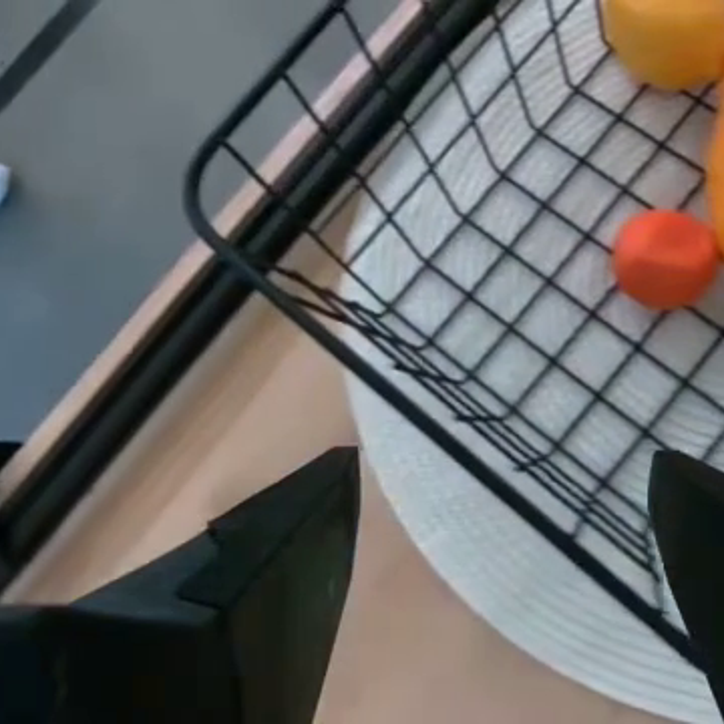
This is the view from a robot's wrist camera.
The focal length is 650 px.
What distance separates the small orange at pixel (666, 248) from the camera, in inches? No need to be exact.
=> It's roughly 10 in from the lens.
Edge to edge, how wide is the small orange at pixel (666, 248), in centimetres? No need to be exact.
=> 4 cm or so.
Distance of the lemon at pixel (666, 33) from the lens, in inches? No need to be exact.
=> I'd say 11 in.
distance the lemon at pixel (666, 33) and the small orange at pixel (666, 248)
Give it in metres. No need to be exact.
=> Approximately 0.10 m.
